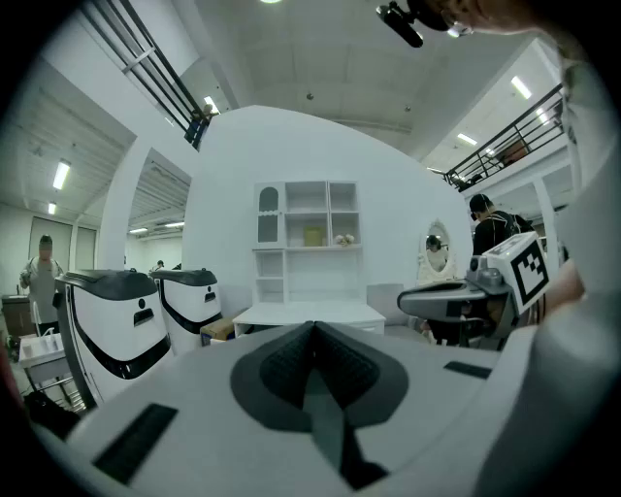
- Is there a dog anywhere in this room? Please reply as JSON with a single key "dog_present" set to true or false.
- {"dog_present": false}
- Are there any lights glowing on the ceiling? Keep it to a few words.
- Yes, several are lit.
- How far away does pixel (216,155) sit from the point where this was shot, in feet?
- 5.3 feet, roughly.
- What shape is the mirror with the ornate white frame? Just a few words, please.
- Oval
